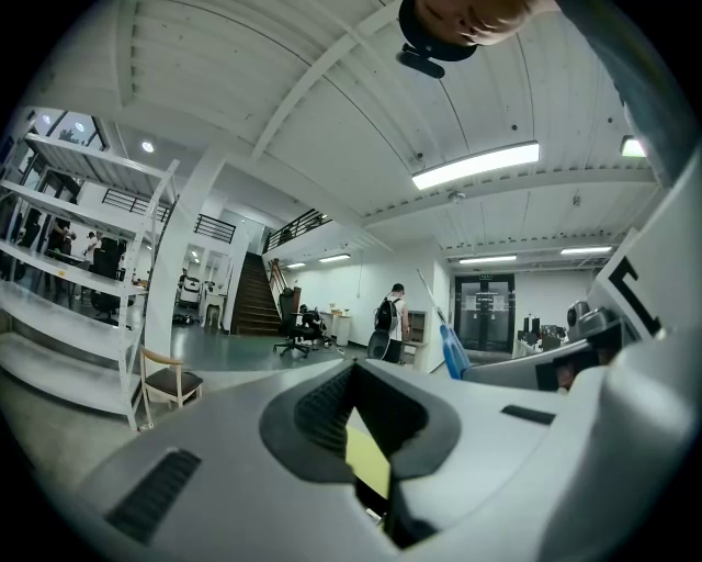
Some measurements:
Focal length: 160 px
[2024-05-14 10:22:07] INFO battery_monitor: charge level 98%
Which is closer to where the photo was taken from, point [471, 322] or point [497, 223]?

point [497, 223]

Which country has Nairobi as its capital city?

Nairobi is the capital city of Kenya.

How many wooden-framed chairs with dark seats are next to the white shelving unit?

There is one wooden-framed chair next to the shelving unit.

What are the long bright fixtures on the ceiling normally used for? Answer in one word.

Lighting

What's the camera's distance to point [328, 144]? A rough figure will do.

around 1.5 m

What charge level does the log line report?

98%

what depth is point [366, 246] at
A rough figure will do.

around 4.2 m

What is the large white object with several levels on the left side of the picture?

It is a shelving unit.

Where along the depth axis is the dark staircase near [253, 295], counting from the camera? A rough figure will do.

around 4.0 m

